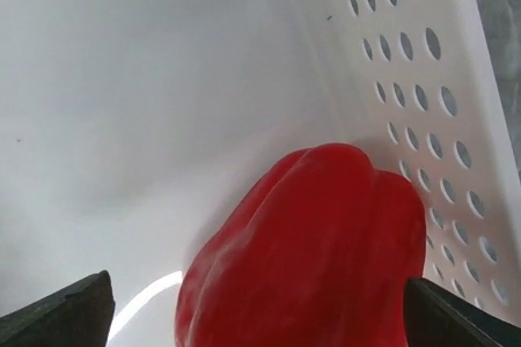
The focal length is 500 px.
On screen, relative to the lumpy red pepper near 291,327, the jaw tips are higher.
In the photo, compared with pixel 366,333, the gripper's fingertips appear higher.
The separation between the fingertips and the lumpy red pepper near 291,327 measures 0.7 inches.
